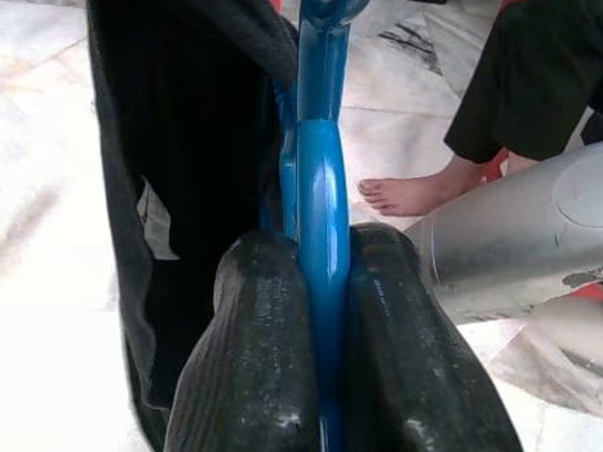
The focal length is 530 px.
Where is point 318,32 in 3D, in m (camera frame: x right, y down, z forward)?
(0.003, -0.031, 0.084)

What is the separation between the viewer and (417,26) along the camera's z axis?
1.47 m

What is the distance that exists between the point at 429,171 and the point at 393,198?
0.596 ft

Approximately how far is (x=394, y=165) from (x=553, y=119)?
41.8 centimetres

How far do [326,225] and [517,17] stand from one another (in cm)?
81.1

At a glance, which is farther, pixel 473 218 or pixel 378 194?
pixel 378 194

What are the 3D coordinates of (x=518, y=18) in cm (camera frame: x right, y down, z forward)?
(31.5, -30.2, 77.0)

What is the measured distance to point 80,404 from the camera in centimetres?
77.7

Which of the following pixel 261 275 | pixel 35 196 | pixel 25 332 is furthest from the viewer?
pixel 35 196

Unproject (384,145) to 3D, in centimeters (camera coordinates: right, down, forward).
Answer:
(18.6, -18.3, 119.4)

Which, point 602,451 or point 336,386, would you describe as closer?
point 336,386

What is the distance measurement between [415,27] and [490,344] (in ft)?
2.97

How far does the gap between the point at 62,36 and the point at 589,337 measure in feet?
4.26

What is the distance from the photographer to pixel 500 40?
80.6 cm

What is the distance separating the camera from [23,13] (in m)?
1.18

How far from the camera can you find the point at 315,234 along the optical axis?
8.5 centimetres

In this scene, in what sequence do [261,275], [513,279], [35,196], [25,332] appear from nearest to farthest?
[261,275], [513,279], [25,332], [35,196]

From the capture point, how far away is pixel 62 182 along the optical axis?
97.0 cm

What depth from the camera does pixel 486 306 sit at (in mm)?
343

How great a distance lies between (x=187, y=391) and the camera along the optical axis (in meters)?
0.06

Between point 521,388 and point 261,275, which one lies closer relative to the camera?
point 261,275

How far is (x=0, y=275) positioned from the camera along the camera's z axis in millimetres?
854

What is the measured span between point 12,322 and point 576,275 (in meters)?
0.82
